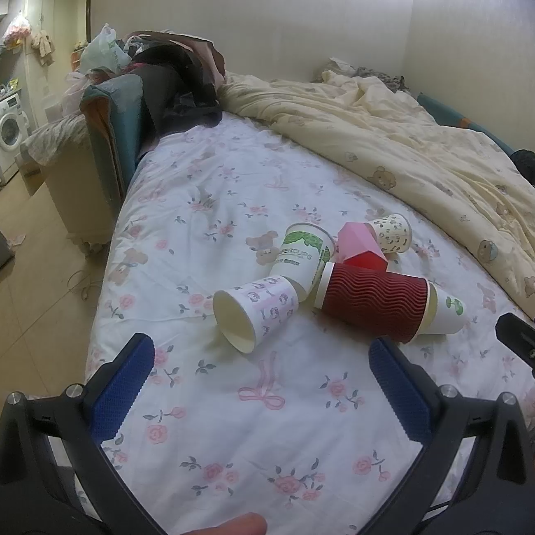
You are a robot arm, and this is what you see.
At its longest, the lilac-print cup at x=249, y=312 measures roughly 9 centimetres.
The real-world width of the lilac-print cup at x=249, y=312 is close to 6 centimetres.
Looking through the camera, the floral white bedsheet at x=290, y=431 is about 21 centimetres away.
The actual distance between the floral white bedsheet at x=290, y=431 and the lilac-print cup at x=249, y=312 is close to 13 centimetres.
